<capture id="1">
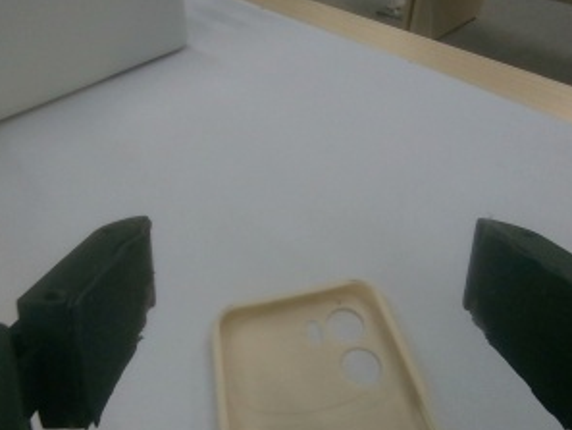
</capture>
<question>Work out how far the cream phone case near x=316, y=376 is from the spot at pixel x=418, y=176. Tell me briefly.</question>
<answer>approx 15.0 centimeters</answer>
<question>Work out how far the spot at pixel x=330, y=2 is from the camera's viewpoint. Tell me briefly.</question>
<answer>That's 228.4 centimeters.</answer>
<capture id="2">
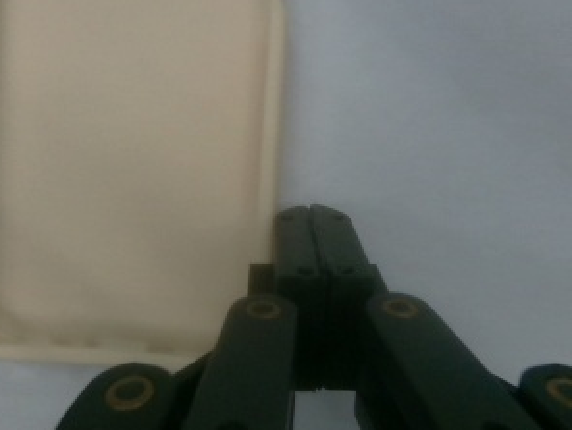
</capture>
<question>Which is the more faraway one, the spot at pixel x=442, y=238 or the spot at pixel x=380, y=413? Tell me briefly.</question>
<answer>Probably the spot at pixel x=442, y=238.</answer>
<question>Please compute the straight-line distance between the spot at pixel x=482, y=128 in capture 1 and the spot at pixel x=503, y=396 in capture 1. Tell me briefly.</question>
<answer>I get 19.8 centimeters.</answer>
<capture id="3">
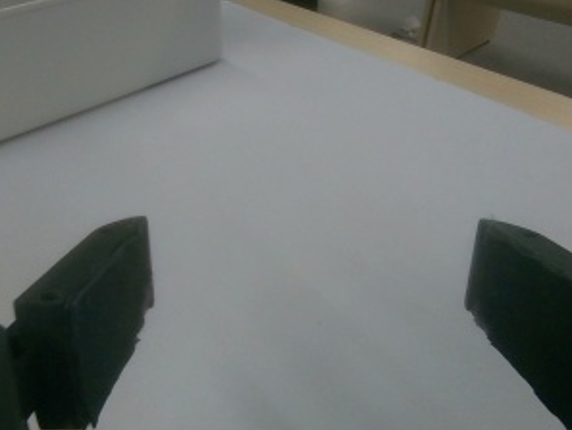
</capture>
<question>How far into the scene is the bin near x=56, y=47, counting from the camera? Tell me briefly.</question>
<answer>The depth is 31.2 centimeters.</answer>
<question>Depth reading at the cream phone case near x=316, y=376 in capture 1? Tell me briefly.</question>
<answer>18.2 centimeters or so.</answer>
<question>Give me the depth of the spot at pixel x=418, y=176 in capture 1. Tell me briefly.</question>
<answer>27.3 centimeters, roughly.</answer>
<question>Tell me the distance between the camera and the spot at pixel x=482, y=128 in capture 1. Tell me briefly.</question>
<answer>Depth: 30.8 centimeters.</answer>
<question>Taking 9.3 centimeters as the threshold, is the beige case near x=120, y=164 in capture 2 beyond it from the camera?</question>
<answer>yes</answer>
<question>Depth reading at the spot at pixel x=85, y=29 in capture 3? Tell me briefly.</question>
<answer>I'd estimate 31.9 centimeters.</answer>
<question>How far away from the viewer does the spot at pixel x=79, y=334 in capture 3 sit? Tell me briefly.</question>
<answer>That's 6.4 centimeters.</answer>
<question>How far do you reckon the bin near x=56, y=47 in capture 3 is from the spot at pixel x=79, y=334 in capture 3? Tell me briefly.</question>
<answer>They're about 32.2 centimeters apart.</answer>
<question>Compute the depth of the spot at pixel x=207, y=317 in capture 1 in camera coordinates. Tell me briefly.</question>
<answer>About 20.4 centimeters from the camera.</answer>
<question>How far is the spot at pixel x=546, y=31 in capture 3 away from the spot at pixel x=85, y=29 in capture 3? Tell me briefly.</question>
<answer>Estimated: 252.0 centimeters.</answer>
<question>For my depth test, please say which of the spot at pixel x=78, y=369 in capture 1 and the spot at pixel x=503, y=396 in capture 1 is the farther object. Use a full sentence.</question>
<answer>The more distant is the spot at pixel x=503, y=396 in capture 1.</answer>
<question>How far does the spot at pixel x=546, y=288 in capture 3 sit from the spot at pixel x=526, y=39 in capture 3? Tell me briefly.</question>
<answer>Estimated: 251.9 centimeters.</answer>
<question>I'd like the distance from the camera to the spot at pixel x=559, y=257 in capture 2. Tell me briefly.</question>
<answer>11.8 centimeters from the camera.</answer>
